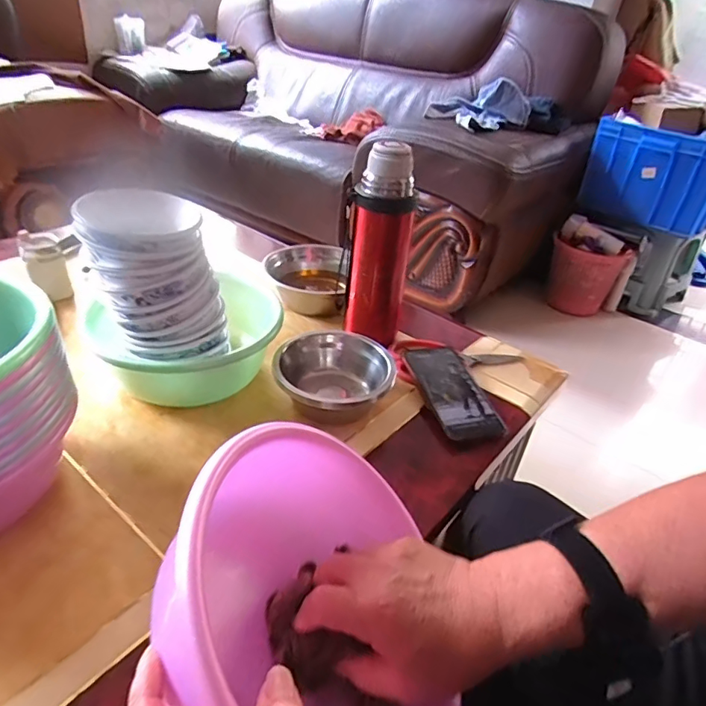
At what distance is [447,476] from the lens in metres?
0.527

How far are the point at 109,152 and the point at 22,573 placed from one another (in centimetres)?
184.0

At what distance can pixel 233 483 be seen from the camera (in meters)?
0.355

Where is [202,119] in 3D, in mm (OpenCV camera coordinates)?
(-778, -1210, 2613)

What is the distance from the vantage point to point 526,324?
1.990 metres

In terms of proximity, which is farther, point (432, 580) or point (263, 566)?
point (263, 566)

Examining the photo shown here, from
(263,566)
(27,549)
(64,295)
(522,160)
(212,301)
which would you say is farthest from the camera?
(522,160)

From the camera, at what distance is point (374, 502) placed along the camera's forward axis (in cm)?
39.1

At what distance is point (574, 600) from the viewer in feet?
0.956

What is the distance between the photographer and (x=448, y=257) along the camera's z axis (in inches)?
64.78

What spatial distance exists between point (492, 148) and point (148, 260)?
1.331 meters

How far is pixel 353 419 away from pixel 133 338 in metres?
0.255

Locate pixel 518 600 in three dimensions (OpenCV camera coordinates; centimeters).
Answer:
(9.7, 14.6, 29.8)

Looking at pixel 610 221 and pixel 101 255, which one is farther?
pixel 610 221

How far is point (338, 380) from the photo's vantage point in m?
0.622

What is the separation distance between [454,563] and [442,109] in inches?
73.01

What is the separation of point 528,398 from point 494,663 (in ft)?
1.288

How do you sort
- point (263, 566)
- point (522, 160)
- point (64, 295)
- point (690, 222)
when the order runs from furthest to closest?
point (690, 222)
point (522, 160)
point (64, 295)
point (263, 566)

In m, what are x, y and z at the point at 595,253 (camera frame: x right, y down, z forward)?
(0.870, -0.358, 1.815)

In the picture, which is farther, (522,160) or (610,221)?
(610,221)

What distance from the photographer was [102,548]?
42.2 centimetres

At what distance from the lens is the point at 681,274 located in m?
2.060

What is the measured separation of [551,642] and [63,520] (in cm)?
39.5
